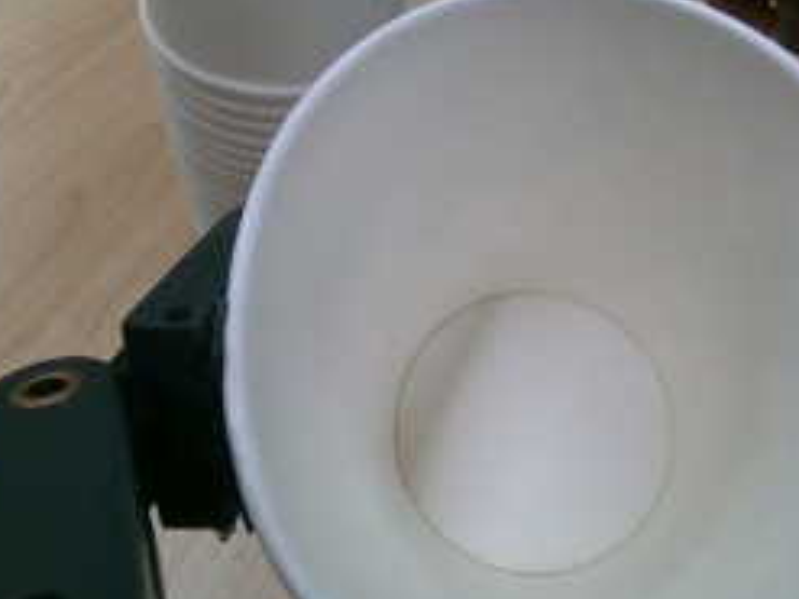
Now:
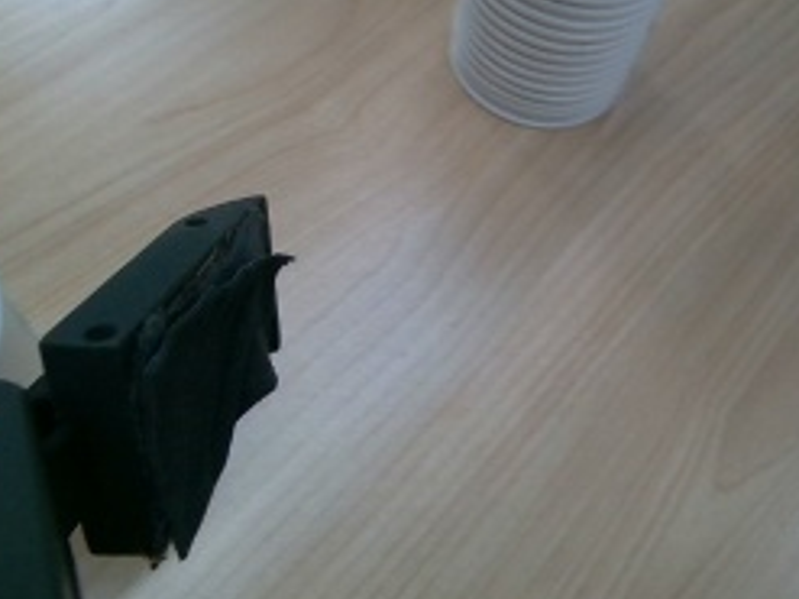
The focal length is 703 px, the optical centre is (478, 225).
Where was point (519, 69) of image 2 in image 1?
hidden
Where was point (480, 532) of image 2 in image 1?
out of view
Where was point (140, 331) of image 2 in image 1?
on the gripper
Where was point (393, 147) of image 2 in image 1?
hidden
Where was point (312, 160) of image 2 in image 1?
hidden
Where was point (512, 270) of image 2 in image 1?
hidden
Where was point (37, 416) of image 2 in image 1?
on the gripper
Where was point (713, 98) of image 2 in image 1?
hidden
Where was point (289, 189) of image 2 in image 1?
hidden
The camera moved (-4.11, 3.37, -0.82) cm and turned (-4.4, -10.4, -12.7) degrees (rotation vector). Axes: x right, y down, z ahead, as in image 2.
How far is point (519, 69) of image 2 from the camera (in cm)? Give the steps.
Match in image 1: hidden, so can't triangulate
Estimated depth ~ 24.7 cm
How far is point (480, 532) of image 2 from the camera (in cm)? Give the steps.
Match in image 1: out of view, so can't triangulate
Estimated depth ~ 19.7 cm
